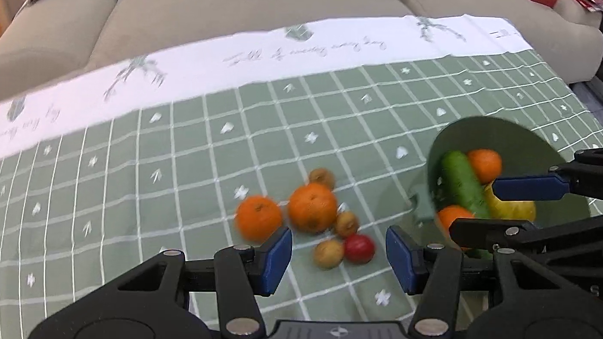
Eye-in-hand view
Operator: If a cursor that belongs on the small brown fruit at 323,177 sat on the cucumber at 462,187 instead, which way would it be off, right or left?
Robot: right
Operator: In standard image pixel coordinates, would the check x(the cucumber at 462,187) < x(the small brown fruit at 323,177) pass?
Robot: no
